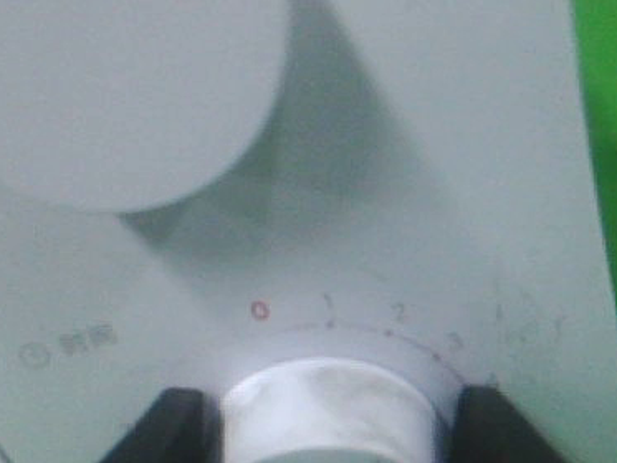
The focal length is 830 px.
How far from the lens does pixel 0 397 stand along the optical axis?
0.12 meters

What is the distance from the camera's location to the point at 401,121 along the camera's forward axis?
0.327ft

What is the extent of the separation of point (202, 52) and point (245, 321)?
44 mm

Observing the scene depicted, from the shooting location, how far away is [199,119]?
0.08 meters

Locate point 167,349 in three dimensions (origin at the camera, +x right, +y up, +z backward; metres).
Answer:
(-0.020, -0.017, -0.116)

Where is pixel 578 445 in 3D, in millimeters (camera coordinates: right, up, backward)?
(39, -31, -120)

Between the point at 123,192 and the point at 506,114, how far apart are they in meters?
0.05

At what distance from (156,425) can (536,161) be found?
0.06 m

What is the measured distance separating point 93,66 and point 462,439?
6.6 centimetres

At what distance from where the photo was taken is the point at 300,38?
0.09 metres

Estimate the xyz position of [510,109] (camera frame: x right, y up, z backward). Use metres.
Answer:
(0.024, 0.015, -0.099)

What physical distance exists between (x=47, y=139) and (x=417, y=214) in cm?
4.6

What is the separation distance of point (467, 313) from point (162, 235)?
0.04 m

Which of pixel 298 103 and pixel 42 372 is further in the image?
pixel 42 372

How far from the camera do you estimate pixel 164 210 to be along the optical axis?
10.2cm

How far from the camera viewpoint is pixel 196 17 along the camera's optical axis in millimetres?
77

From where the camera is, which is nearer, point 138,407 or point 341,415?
point 341,415

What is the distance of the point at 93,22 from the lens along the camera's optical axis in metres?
0.08

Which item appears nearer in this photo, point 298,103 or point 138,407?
point 298,103

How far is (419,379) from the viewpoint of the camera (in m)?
0.11

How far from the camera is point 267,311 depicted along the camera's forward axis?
111 millimetres
